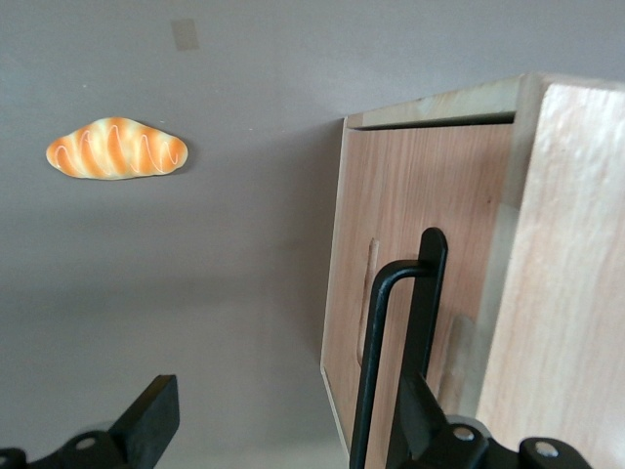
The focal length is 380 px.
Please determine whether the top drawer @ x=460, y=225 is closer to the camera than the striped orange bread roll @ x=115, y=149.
Yes.

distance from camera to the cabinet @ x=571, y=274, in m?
Roughly 0.159 metres.

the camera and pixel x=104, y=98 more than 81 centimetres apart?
No.

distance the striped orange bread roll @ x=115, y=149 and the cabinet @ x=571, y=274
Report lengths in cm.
Roughly 39.8 centimetres.

